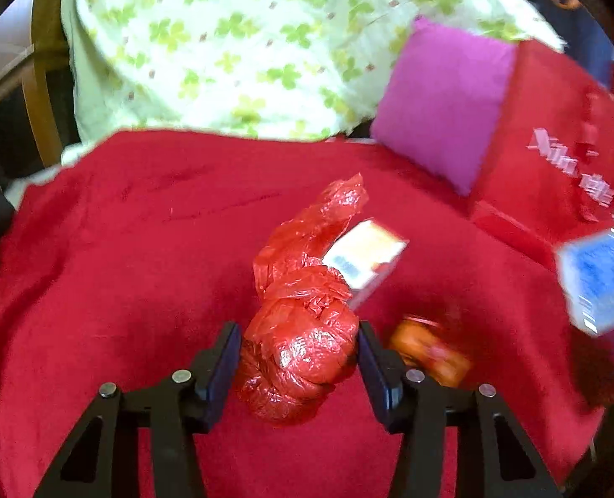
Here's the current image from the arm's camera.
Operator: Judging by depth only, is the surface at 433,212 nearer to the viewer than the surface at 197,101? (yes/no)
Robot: Yes.
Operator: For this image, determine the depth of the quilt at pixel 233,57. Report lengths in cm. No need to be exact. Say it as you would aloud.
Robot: Fifty-nine centimetres.
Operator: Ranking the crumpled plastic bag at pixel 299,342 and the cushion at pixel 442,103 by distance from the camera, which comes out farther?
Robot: The cushion.
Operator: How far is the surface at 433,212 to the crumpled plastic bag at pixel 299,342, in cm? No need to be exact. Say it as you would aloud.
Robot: Thirty-seven centimetres.
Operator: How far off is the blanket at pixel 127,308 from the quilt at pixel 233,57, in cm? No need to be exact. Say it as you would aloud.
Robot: Seventy-four centimetres.
